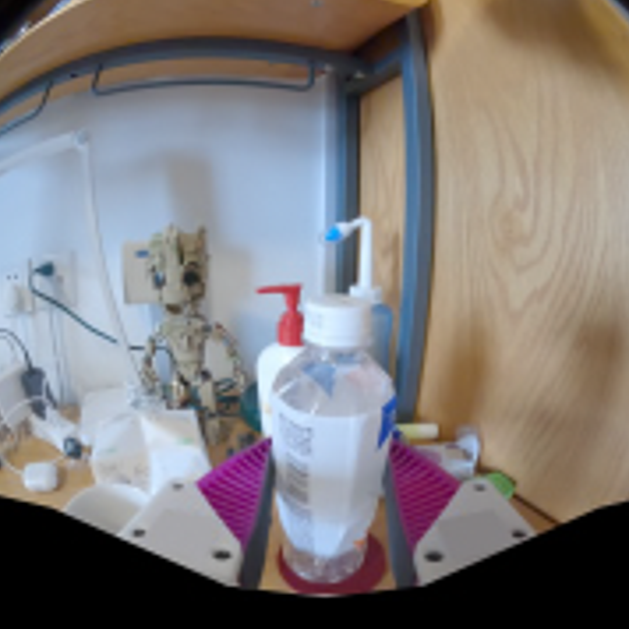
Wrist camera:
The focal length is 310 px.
Of the red cap seen at (284, 319) and the white nozzle bottle seen at (365, 263), which is a longer way from the camera?
the white nozzle bottle

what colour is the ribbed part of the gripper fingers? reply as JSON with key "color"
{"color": "magenta"}

Estimate the distance from the camera to pixel (372, 432). Give it in millimetres.
100 mm

Estimate how far from the lens pixel (542, 125) is. Give it in millimetres.
165 mm

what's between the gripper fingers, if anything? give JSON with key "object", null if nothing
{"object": "clear plastic bottle with a white cap"}

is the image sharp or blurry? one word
Blurry

